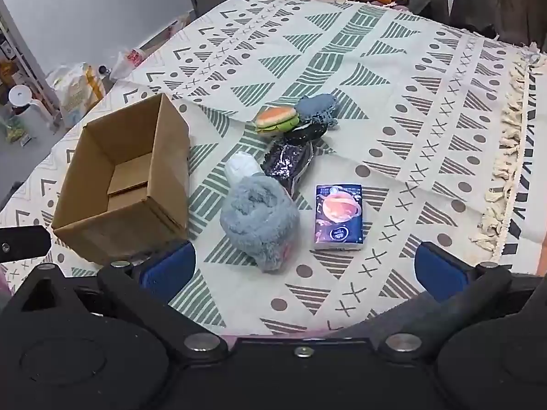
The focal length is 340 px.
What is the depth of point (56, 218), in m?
0.333
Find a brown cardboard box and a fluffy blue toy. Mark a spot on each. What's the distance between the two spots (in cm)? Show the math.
Brown cardboard box: at (105, 219), depth ≈ 32.0 cm
Fluffy blue toy: at (259, 217), depth ≈ 32.8 cm
Gap in the image plane ≈ 16.9 cm
Depth gap = 32.8 - 32.0 = 0.8 cm
Total distance = √(gap in the image plane² + depth gap²) = √(16.9² + 0.8²) = 16.9 cm
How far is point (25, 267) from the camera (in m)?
0.395
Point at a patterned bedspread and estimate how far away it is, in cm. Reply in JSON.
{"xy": [437, 105], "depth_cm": 47.3}
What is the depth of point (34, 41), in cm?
105.2
